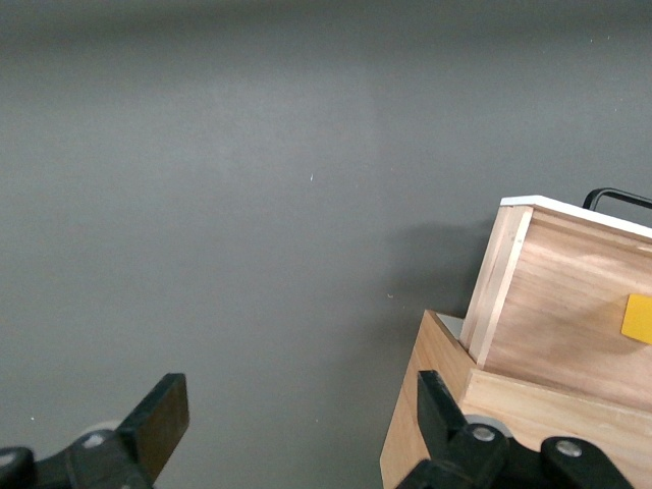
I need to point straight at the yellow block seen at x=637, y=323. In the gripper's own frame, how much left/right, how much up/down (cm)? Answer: Go 35.3 cm right and 4.5 cm down.
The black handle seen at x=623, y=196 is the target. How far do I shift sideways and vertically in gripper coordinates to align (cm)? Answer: Move 32.0 cm right and 9.6 cm up.
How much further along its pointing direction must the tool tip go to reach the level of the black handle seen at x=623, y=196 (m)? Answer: 0.257 m or so.
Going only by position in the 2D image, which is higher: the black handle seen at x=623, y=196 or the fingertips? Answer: The black handle seen at x=623, y=196 is higher in the 2D image.
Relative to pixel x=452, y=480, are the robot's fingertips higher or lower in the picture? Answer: In the picture, the robot's fingertips appear higher than pixel x=452, y=480.
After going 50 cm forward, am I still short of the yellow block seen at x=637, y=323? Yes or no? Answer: no
